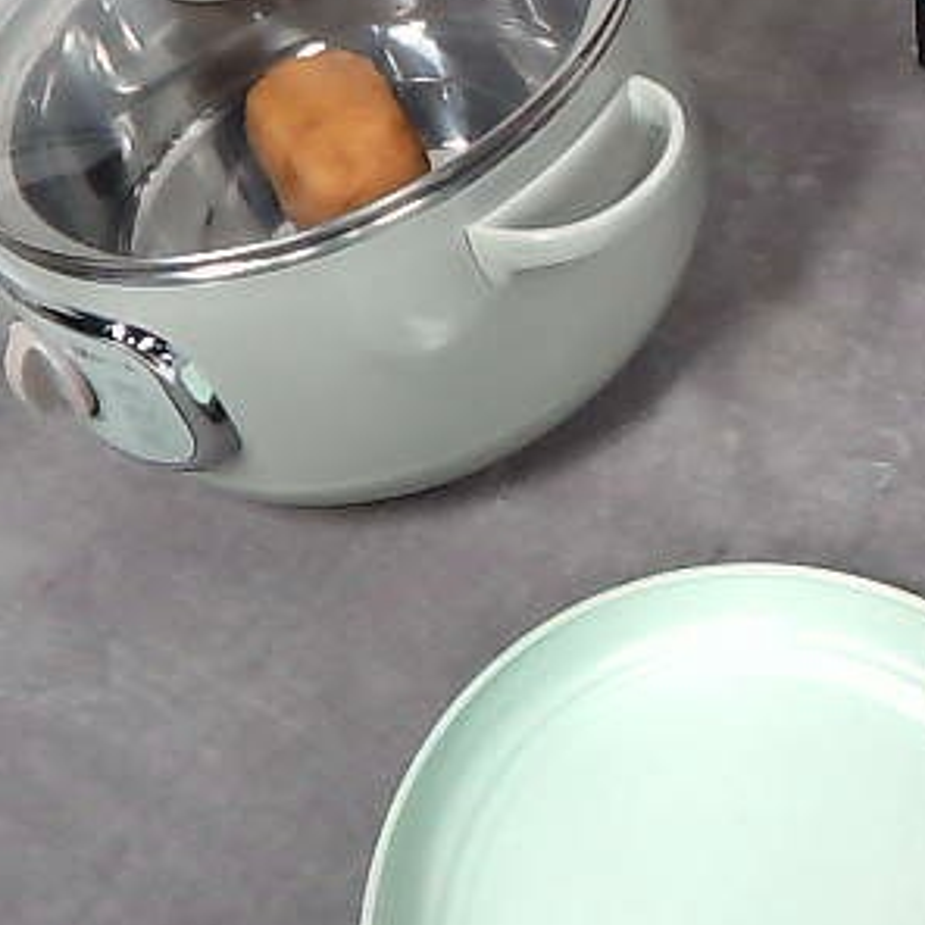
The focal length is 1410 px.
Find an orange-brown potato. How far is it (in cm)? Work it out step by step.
Pixel: (329, 135)
Endpoints: (263, 162), (395, 96)
Apparent size = √((395 - 263)² + (162 - 96)²) = 148 px
True size ≈ 5.1 cm
Depth = focal length · true size / apparent size = 1410 · 5.1 / 148 = 48.6 cm
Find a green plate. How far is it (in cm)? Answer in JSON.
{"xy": [679, 848], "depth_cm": 38.0}
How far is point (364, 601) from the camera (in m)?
0.468
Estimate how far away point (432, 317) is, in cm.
40.5
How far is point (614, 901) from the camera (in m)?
0.377
